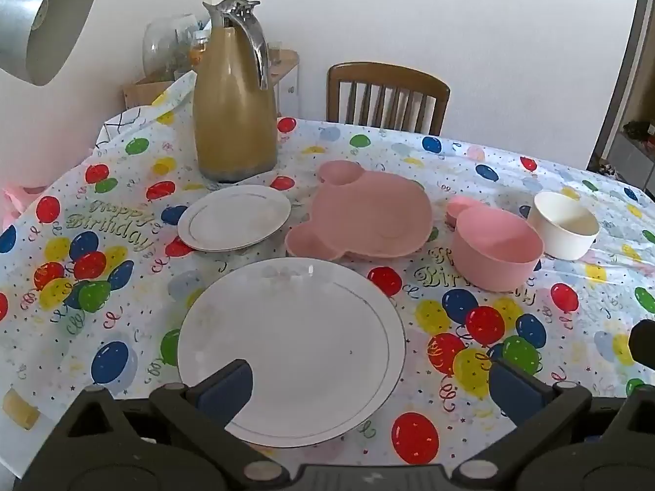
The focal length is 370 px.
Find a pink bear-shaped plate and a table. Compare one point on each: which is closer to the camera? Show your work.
Pink bear-shaped plate: at (366, 216), depth ≈ 51.1 cm
Table: at (621, 292), depth ≈ 45.3 cm
Depths: 45.3 < 51.1
Closer to the camera: table
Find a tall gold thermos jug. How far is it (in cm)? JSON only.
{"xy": [233, 95], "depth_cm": 46.4}
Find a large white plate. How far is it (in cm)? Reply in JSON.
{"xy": [292, 346], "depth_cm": 34.6}
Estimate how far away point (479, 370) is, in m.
0.346
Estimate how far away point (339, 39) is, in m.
1.152
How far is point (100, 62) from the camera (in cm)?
58.0
